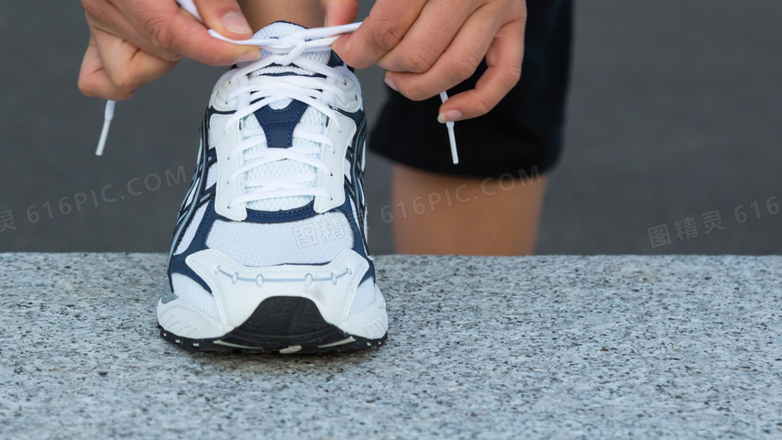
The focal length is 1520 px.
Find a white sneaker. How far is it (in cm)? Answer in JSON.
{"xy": [277, 211], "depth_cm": 68.9}
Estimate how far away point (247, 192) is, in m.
0.698
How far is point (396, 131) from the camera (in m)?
0.919
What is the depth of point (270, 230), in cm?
68.0
